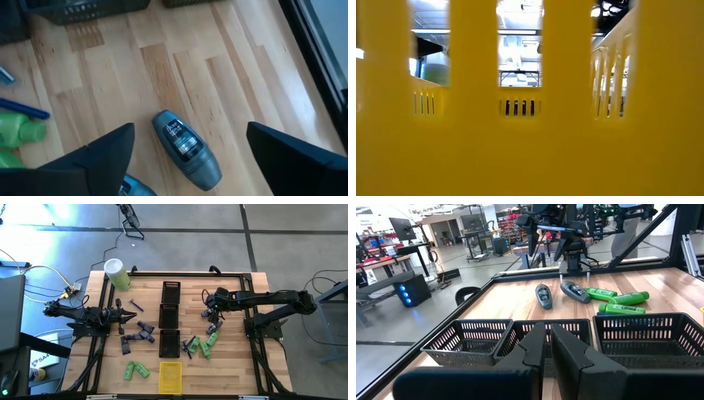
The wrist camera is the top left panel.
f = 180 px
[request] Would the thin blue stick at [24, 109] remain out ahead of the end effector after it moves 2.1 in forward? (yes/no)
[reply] yes
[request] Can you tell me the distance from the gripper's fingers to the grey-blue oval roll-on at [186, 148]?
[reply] Distance from the claw tips to the grey-blue oval roll-on at [186, 148] is estimated at 10.3 cm.
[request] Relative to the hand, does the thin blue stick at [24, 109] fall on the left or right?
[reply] To reach the thin blue stick at [24, 109], the hand has to go left.
